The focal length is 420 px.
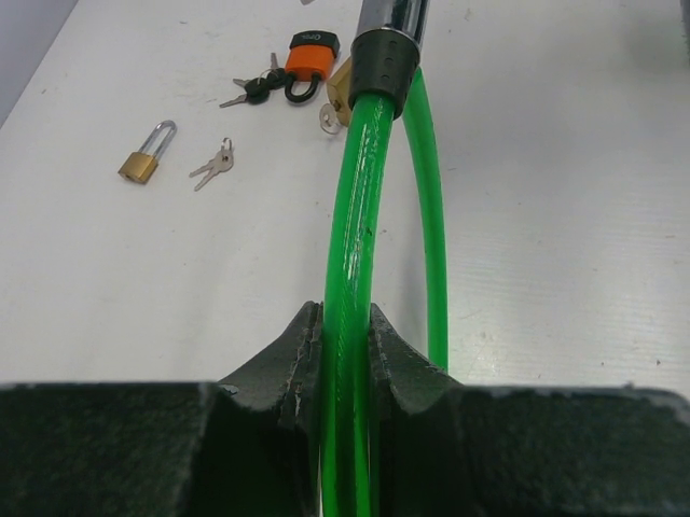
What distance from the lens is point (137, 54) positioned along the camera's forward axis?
493 mm

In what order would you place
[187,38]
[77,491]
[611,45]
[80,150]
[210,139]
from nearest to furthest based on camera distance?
[77,491] < [611,45] < [210,139] < [80,150] < [187,38]

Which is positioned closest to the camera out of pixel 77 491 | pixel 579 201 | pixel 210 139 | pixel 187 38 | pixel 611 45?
pixel 77 491

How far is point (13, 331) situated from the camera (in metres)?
0.37

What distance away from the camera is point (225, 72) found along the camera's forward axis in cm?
43.9

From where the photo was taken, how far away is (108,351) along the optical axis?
0.33 metres

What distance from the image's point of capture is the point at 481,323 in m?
0.27

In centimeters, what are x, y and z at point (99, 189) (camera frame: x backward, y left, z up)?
(-41.4, 24.3, 7.3)

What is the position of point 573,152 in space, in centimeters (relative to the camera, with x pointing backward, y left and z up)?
(-30.7, -16.7, 8.1)

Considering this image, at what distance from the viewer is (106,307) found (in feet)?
1.16

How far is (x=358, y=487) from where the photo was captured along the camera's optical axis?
4.10 inches

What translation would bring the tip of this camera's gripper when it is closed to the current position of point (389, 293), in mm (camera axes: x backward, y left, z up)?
(-148, -31, -4)

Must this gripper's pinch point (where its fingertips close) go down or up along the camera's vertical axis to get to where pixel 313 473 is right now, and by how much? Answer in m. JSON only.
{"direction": "down", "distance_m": 0.025}

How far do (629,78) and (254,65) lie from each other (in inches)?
13.24

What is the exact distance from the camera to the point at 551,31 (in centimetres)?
35.7

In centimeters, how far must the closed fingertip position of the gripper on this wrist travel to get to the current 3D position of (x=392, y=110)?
6.9

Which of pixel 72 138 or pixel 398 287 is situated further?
pixel 72 138

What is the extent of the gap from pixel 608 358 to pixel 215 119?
1.261 feet

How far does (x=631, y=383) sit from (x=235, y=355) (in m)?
0.25

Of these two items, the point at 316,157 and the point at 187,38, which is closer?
the point at 316,157

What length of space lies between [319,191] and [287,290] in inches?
3.46

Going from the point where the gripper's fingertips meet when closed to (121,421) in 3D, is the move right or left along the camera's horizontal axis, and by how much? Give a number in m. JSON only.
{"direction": "left", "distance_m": 0.017}

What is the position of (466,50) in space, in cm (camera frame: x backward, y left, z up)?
(-37.2, -10.7, 18.9)

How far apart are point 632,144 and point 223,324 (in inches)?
12.79

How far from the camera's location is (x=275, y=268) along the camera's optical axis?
0.33 m

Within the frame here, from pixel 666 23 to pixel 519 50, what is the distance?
0.359 ft
